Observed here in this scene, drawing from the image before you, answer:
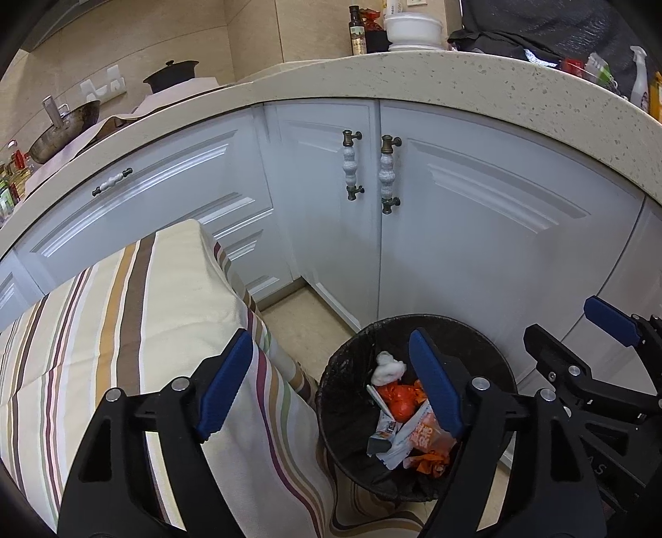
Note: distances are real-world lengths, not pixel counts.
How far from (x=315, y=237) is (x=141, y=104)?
0.680m

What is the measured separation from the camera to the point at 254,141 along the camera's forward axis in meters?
0.589

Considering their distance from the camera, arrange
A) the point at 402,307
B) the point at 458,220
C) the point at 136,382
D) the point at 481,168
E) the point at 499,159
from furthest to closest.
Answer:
the point at 402,307 → the point at 458,220 → the point at 481,168 → the point at 499,159 → the point at 136,382

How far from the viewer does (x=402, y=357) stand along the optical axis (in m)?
0.395

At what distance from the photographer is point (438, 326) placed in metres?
0.362

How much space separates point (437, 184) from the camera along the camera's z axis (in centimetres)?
29.0

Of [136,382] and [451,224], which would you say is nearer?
[136,382]

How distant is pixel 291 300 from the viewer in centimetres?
99.0

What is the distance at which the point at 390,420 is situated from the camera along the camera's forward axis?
320 millimetres

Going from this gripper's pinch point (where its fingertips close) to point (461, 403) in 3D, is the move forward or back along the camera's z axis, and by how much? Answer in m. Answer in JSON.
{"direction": "back", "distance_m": 0.065}

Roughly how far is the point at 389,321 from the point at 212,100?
1.948 feet

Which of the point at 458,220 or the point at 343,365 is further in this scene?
the point at 343,365

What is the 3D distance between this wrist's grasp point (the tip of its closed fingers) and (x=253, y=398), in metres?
0.096

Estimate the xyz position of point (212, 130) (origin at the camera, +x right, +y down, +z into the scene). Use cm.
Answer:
(-29.0, -33.1, 50.3)

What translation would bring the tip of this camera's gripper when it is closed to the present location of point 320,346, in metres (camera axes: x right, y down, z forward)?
(-0.038, 0.229, 0.699)

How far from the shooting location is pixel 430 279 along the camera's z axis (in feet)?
1.266

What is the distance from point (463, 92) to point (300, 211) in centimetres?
54.3

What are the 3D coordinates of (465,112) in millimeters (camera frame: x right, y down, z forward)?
(138, -161, 202)

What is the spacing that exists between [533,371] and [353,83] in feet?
1.562

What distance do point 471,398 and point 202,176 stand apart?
66.9cm

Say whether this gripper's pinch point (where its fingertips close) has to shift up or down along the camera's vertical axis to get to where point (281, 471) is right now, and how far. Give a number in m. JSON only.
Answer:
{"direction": "down", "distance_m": 0.122}

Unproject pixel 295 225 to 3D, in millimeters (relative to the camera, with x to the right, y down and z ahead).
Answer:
(-110, -125, 750)

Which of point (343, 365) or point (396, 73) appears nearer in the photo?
point (396, 73)

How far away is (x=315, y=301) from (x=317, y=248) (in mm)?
330

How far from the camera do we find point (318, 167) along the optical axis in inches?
19.38

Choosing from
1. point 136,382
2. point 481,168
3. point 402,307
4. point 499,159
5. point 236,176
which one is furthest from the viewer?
point 236,176

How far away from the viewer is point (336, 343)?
2.718 feet
